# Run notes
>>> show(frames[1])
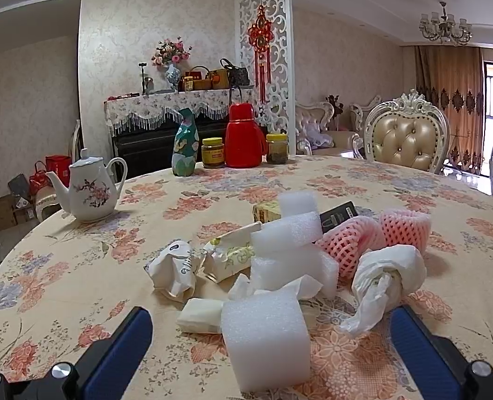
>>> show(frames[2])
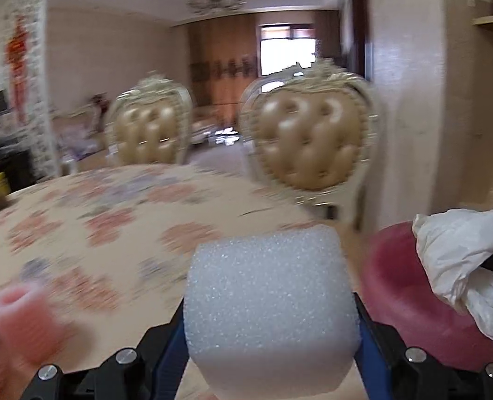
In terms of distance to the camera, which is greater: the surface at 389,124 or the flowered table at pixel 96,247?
The surface at 389,124.
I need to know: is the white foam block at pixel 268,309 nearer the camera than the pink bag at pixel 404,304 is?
Yes.
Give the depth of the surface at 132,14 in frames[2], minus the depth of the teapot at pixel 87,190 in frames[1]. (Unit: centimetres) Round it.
319 cm.
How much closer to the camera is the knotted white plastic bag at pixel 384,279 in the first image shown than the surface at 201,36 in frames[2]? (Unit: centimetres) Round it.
488 cm.
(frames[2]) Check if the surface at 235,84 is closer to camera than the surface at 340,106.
No.
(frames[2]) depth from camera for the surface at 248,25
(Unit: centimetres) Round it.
483 cm.
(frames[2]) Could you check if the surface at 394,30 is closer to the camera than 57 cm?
No.
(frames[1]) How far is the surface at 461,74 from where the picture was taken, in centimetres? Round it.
395 cm.
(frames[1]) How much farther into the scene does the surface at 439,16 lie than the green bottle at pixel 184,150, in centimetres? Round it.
174 cm.
